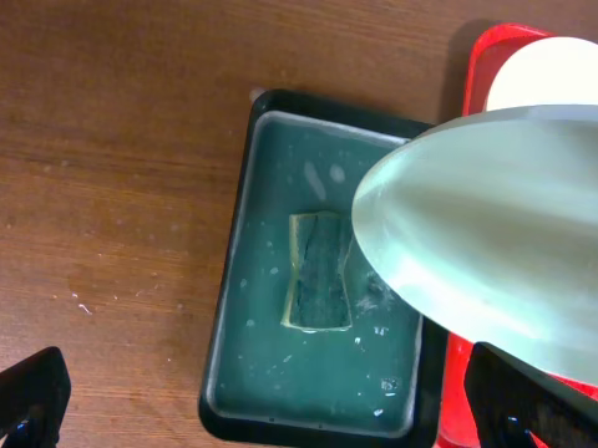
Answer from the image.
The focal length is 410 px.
what depth is the green plate at (531, 250) at
(in m) Round it. 0.22
How far is pixel (427, 346) from me, looking through this camera? (in m) Round it. 0.35
Calculate the distance from the sponge at (319, 270) to the dark green basin at (258, 362). (in m) Round it. 0.09
What distance separates the dark green basin at (258, 362) from the camera? (in m) Round it. 0.33
Which one is closer up, pixel (410, 34) or pixel (227, 222)? pixel (227, 222)
